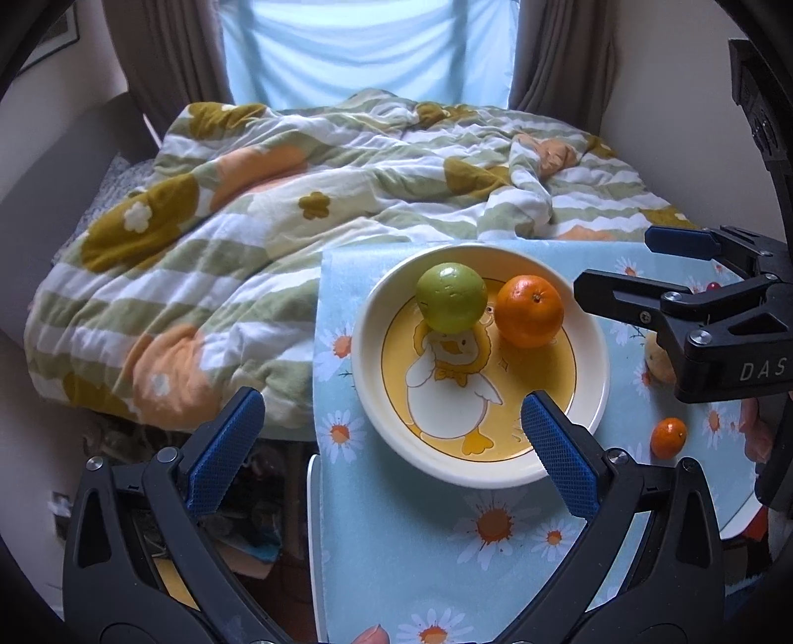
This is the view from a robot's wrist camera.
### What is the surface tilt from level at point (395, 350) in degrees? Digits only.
8

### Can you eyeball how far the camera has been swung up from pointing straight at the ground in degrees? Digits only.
32

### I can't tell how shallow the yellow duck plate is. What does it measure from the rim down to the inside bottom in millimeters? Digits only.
29

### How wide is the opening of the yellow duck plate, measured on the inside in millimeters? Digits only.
186

